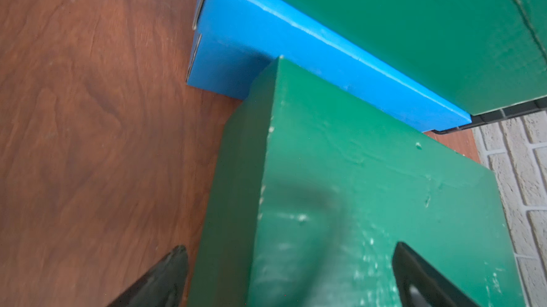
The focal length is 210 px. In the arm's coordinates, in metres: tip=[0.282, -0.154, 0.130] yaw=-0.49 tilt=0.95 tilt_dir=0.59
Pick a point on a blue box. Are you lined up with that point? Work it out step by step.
Blue box: pixel (248, 27)
Spot straight below the gripper: (283, 245)
Gap right in the image ≈ -0.024 m
Gap up in the image ≈ 0.114 m
Image right, in the arm's axes = (cos(yaw), sin(yaw)) = (cos(-0.49), sin(-0.49)) = (0.882, -0.471)
Image up, in the arm's axes = (-sin(yaw), cos(yaw)) = (0.471, 0.882)
Move = gap right × image right + gap up × image up = -0.024 × (0.882, -0.471) + 0.114 × (0.471, 0.882) = (0.033, 0.112) m
New position = tip + move = (0.282, -0.154) + (0.033, 0.112) = (0.315, -0.042) m
Length of the move = √(0.033² + 0.112²) = 0.117 m
Lined up (within 0.02 m)? 0.117 ≥ 0.02, so no
